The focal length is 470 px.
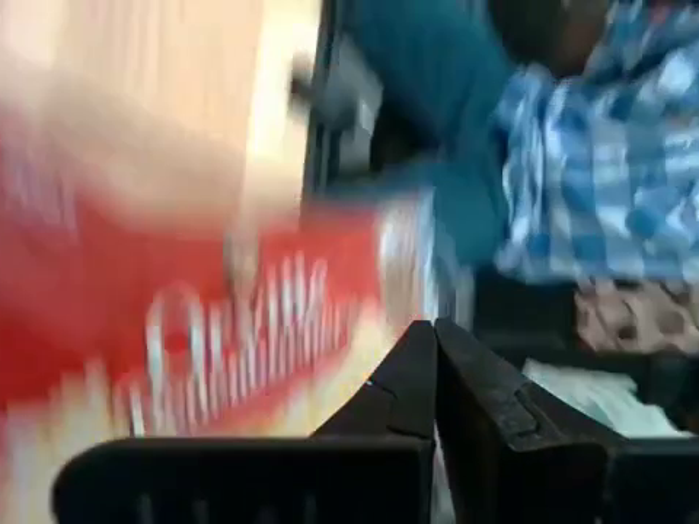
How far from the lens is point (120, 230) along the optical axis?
0.695 ft

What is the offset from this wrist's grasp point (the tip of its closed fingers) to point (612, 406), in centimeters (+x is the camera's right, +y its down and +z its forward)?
(102.6, 55.7, 167.1)

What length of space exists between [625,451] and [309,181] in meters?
0.280

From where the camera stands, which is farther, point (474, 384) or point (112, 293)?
point (112, 293)

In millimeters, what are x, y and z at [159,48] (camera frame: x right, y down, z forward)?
(-88, -100, 228)

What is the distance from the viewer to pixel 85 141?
20.4 centimetres

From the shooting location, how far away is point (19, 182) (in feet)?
0.610

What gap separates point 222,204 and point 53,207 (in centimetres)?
7.8

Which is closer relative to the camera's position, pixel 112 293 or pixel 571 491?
pixel 571 491

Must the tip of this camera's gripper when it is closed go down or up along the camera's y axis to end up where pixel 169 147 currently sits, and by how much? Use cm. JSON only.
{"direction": "up", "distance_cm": 7.4}

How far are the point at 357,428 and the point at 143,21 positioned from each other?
229mm

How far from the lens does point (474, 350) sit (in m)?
0.087

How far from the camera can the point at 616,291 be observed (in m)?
1.700

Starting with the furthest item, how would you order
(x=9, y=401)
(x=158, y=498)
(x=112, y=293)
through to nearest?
(x=112, y=293) > (x=9, y=401) > (x=158, y=498)

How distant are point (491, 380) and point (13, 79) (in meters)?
0.205

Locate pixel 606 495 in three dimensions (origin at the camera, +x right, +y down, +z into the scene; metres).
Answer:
(0.021, 0.019, 0.036)

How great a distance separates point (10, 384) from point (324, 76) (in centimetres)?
23.8

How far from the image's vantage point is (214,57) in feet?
0.822

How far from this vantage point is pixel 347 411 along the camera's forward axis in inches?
2.60

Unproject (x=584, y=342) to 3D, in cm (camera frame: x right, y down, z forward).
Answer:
(93.8, 32.3, 180.0)

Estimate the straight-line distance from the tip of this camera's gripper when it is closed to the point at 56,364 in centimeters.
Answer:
15.8

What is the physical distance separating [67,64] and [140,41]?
0.036 meters

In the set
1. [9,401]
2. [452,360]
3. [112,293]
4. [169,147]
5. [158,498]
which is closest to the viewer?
[158,498]

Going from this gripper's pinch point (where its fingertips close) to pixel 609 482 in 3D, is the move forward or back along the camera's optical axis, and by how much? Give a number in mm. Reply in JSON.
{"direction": "back", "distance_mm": 72}

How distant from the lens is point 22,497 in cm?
18.3

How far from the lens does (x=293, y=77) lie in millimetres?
292
